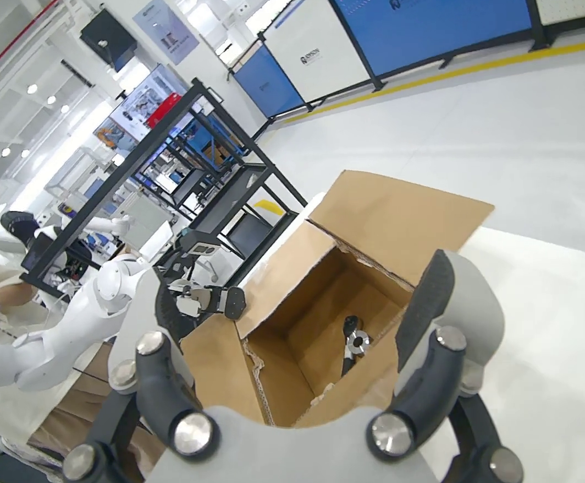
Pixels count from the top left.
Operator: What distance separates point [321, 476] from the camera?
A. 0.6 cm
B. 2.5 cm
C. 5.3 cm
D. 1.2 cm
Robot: C
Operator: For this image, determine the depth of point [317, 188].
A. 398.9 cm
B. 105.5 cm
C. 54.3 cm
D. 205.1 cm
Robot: D
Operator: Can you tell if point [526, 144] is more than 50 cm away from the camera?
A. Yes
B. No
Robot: A
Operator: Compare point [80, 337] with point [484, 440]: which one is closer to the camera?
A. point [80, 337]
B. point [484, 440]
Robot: B
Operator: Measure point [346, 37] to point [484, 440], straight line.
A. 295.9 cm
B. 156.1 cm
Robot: A
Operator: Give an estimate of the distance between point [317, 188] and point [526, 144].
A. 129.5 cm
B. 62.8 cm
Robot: A
